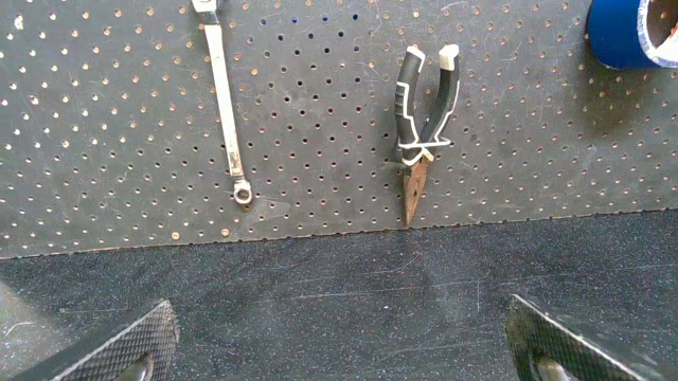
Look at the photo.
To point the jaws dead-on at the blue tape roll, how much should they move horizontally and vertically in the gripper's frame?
22.0 cm to the right and 5.5 cm up.

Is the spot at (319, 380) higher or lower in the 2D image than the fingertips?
Lower.

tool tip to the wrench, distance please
~26.0 cm.

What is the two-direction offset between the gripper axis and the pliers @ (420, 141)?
6.7 cm to the right and 2.7 cm down.

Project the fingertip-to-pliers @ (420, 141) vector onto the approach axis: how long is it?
~24.1 cm.

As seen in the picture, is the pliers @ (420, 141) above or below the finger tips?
Above.

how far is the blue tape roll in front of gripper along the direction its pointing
~24.3 cm.

